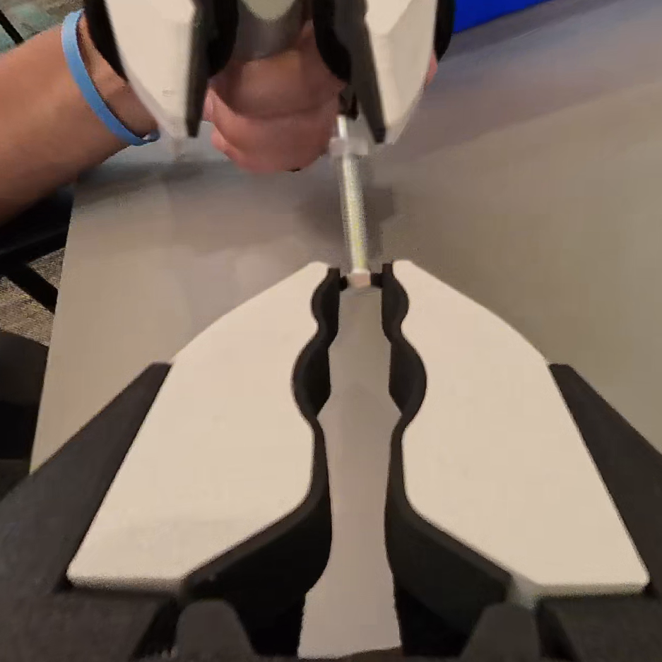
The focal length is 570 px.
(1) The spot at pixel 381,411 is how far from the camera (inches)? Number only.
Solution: 8.2
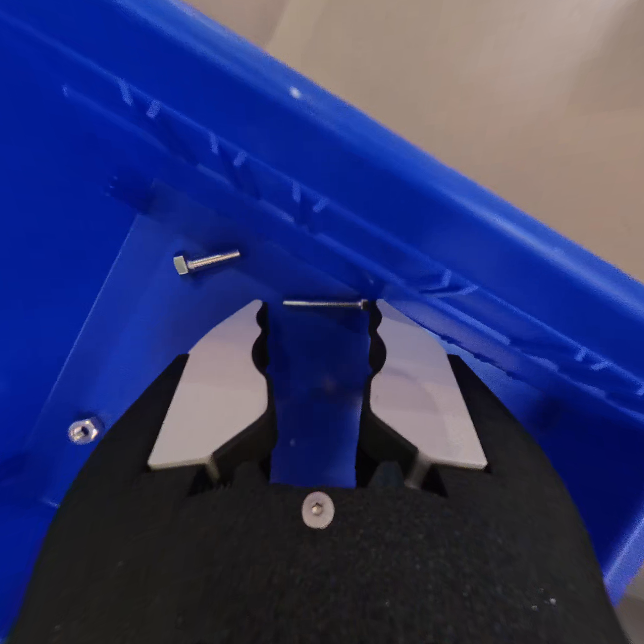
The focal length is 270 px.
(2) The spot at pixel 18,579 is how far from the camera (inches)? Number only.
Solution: 4.7
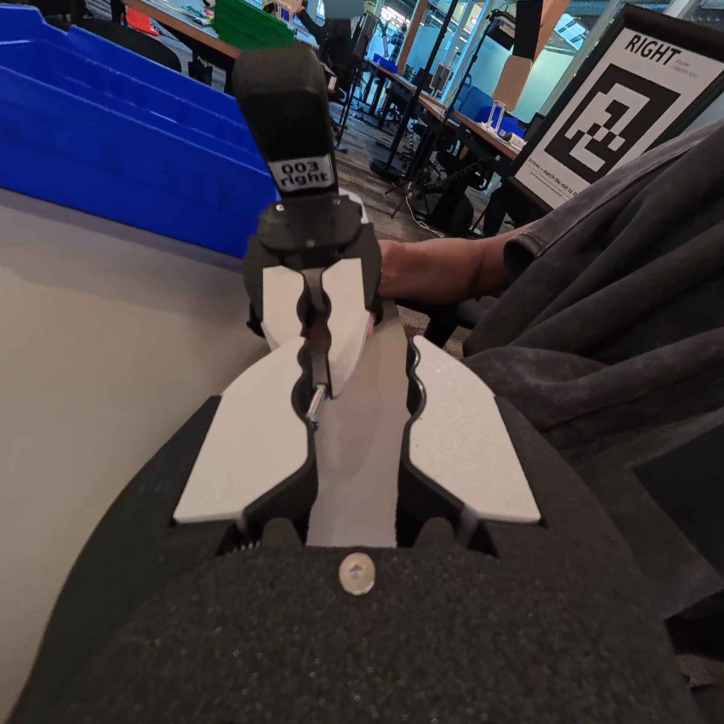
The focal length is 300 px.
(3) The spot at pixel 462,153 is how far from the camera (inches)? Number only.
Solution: 122.8
